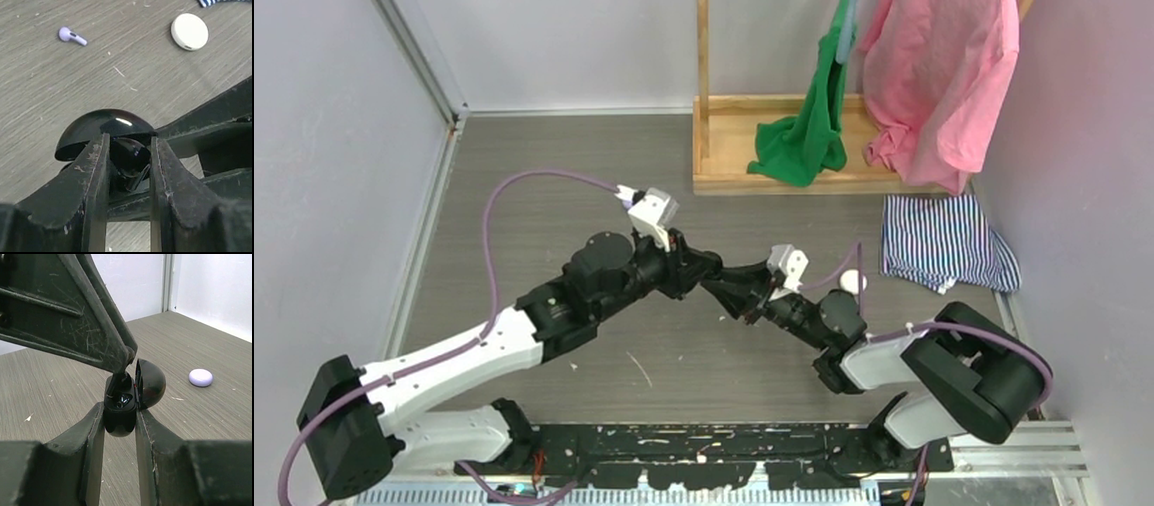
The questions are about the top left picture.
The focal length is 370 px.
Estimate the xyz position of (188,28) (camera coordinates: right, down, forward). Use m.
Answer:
(0.079, -0.123, 0.459)

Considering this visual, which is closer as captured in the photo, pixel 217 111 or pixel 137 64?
pixel 217 111

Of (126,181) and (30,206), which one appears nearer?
(30,206)

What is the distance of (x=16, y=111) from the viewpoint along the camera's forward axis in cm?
36.1

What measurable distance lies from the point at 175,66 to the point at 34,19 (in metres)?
0.17

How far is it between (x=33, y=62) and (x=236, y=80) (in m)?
0.26

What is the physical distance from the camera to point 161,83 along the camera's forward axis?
0.43 meters

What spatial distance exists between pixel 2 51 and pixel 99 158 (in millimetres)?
297

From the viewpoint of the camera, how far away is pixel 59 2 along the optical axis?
421 millimetres

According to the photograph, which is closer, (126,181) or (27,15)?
(126,181)

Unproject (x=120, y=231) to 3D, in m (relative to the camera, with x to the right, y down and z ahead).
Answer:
(-0.005, 0.100, 0.358)

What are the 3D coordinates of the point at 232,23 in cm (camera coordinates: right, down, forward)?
(15.1, -14.6, 51.1)

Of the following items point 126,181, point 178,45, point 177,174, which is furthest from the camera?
point 178,45

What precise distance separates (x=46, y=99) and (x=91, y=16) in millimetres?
123

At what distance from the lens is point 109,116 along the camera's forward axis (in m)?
0.16

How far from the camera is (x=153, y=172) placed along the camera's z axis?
108mm

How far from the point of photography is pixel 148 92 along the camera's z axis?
0.42 m

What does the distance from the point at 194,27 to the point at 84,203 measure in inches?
16.36

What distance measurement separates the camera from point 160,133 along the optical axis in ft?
0.59

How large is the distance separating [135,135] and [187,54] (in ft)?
1.06

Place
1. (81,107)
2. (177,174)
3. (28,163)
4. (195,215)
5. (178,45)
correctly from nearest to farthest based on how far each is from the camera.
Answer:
(195,215), (177,174), (28,163), (81,107), (178,45)

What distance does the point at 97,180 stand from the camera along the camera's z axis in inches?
3.88

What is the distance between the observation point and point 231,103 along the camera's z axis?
0.580ft
